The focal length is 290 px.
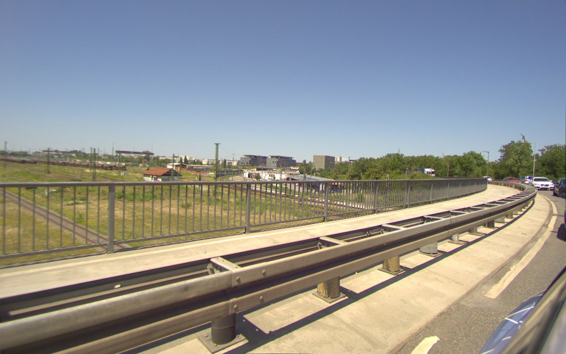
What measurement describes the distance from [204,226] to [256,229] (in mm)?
8058

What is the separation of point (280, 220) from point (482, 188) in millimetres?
34788

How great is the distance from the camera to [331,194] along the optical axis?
24.0ft

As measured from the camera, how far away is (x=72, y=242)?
33347mm

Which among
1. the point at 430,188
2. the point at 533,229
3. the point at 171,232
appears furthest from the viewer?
the point at 171,232

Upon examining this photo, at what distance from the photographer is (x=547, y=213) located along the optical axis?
10996 millimetres

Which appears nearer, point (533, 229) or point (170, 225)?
point (533, 229)

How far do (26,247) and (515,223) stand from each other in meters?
40.0

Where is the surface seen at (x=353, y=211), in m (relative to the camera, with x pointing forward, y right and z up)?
(7.93, 2.00, -1.00)

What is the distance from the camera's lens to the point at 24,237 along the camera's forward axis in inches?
1361

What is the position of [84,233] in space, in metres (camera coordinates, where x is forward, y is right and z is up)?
(38.99, -25.97, -7.71)

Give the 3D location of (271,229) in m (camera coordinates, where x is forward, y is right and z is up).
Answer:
(43.36, -1.07, -7.96)

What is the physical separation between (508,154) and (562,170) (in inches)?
624

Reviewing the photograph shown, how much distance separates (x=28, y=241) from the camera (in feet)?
107

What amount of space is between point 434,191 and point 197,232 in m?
33.9

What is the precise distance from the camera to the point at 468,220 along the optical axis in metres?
5.32

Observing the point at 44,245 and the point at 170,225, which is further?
the point at 170,225

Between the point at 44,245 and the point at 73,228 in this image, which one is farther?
the point at 73,228

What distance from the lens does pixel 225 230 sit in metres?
41.8

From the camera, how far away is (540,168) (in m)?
67.0

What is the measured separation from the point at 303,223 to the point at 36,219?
47.0 metres

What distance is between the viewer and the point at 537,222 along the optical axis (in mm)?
8744

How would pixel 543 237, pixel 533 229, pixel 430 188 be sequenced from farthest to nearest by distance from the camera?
pixel 430 188, pixel 533 229, pixel 543 237
